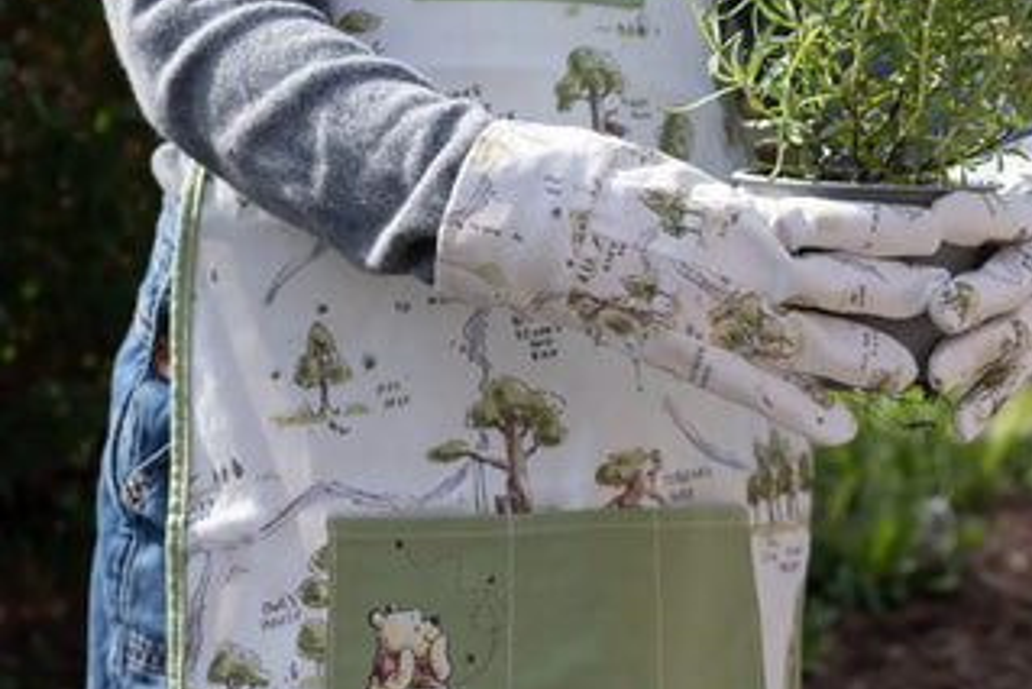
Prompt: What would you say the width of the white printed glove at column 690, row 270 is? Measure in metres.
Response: 0.09 m

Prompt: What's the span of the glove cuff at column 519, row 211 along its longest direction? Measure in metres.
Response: 0.10 m

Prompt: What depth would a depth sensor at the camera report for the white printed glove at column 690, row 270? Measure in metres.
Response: 1.45 m

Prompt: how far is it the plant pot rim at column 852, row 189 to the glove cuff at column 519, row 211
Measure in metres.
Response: 0.17 m

